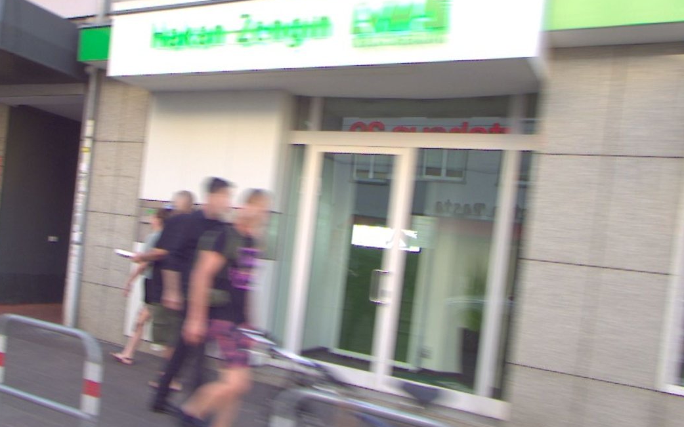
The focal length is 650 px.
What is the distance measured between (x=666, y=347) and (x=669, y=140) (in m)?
1.53

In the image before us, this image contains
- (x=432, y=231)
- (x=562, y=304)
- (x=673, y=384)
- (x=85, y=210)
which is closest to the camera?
(x=673, y=384)

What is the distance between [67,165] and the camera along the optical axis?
10.3 metres

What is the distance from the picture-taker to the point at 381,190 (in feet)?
27.2

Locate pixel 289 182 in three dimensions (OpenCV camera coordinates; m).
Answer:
(-0.60, -0.33, 7.23)

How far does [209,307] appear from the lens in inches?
165

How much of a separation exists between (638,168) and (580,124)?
1.84ft

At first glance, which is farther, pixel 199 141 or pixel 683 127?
pixel 199 141

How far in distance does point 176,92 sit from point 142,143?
725 mm

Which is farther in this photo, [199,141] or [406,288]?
[406,288]

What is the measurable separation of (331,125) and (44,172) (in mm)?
4924

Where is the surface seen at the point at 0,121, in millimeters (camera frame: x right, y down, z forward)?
(-5060, -1346, 9064)

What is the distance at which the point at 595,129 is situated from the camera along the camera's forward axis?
5714mm

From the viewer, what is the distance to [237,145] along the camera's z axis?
7.05m

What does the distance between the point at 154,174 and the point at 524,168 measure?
4.18m

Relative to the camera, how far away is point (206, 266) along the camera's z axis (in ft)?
13.7

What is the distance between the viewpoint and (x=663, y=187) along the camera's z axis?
550cm

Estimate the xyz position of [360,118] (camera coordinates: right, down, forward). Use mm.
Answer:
(201, -1144, 8384)

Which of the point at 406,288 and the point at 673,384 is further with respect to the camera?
the point at 406,288

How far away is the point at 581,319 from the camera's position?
5618mm

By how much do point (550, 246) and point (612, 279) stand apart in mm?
521

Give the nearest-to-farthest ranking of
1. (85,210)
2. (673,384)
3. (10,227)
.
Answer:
(673,384), (85,210), (10,227)

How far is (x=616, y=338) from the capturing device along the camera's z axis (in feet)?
18.1
